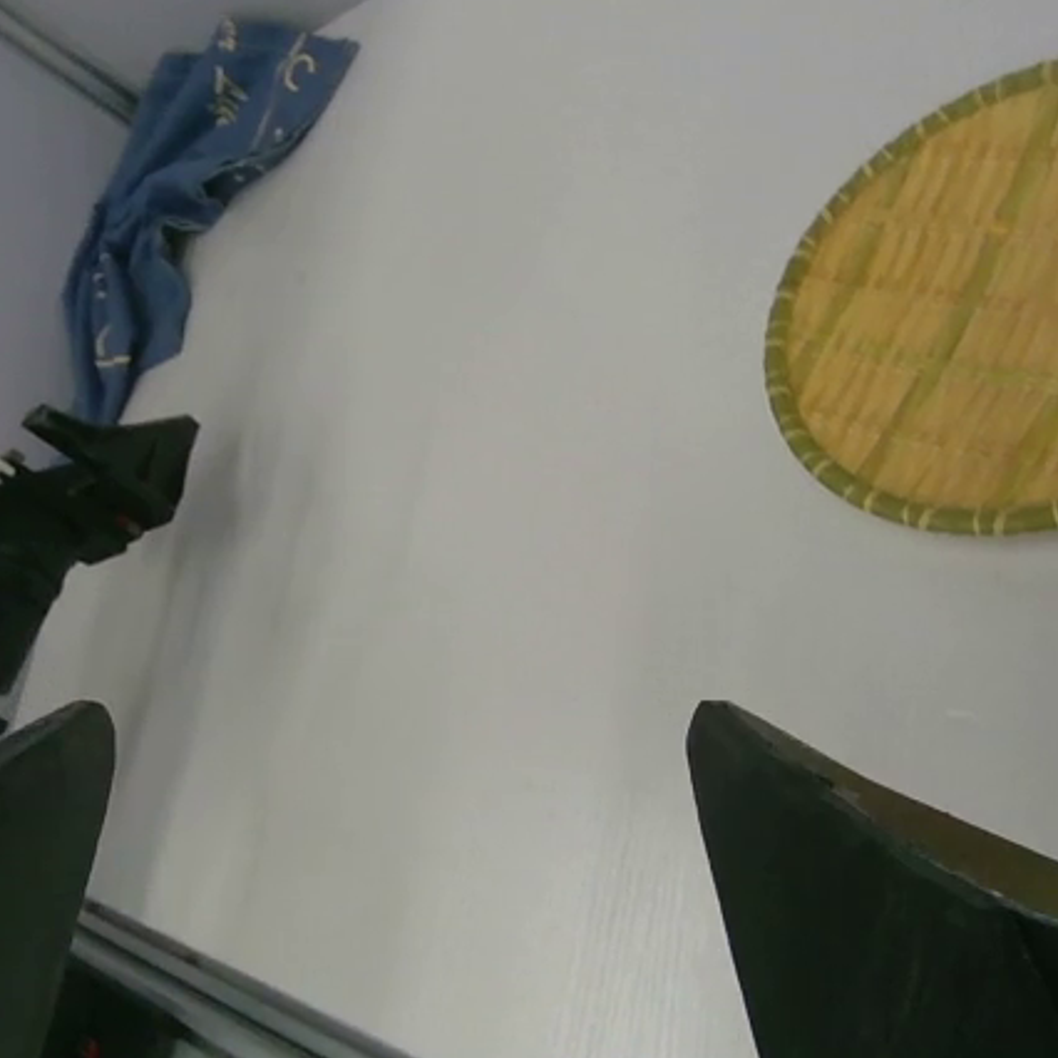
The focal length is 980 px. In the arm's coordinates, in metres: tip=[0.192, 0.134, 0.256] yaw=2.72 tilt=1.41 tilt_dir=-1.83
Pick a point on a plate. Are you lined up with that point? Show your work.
Plate: at (1007, 299)
Spot straight below the gripper: (922, 897)
Gap right in the picture ≈ 0.078 m
Gap up in the picture ≈ 0.194 m
Picture right, in the arm's axes = (cos(yaw), sin(yaw)) = (cos(2.72), sin(2.72)) = (-0.912, 0.409)
Picture up, in the arm's axes = (-sin(yaw), cos(yaw)) = (-0.409, -0.912)
Move = gap right * picture right + gap up * picture up = 0.078 * (-0.912, 0.409) + 0.194 * (-0.409, -0.912) = (-0.150, -0.145) m
Goal = tip + move = (0.192, 0.134) + (-0.150, -0.145) = (0.042, -0.011) m
Distance to move = sqrt((-0.150)^2 + (-0.145)^2) = 0.209 m
Lined up (within 0.02 m)? 0.209 >= 0.02, so no
